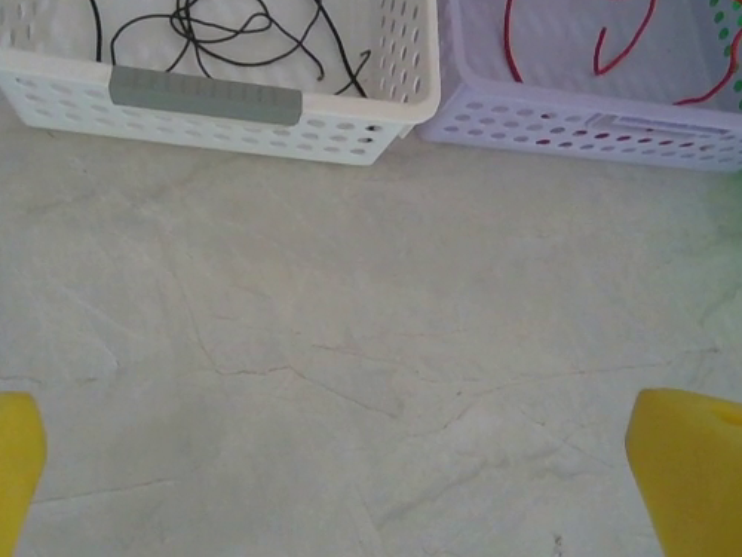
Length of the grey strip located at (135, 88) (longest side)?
Approx. 7.9 centimeters
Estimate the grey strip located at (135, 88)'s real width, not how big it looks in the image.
Approx. 1.5 centimeters
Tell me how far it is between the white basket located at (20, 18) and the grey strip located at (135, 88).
Approx. 10.0 centimeters
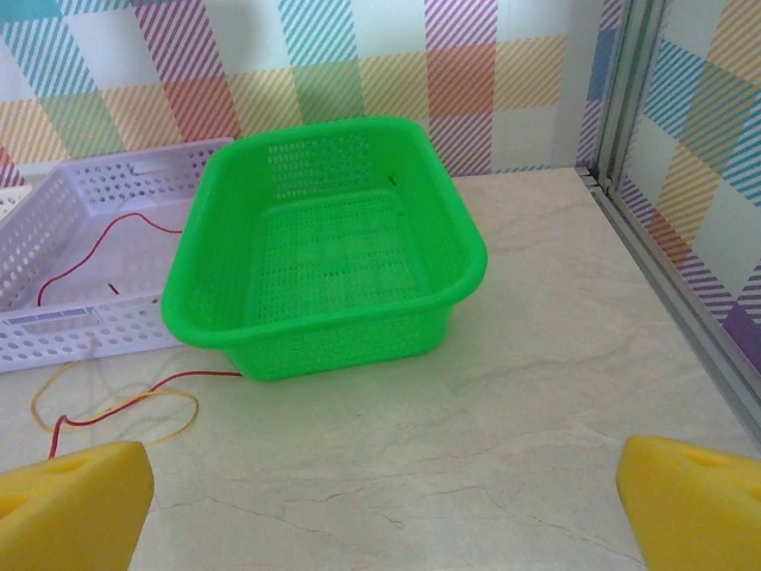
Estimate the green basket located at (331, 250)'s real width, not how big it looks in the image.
Approx. 26.4 centimeters
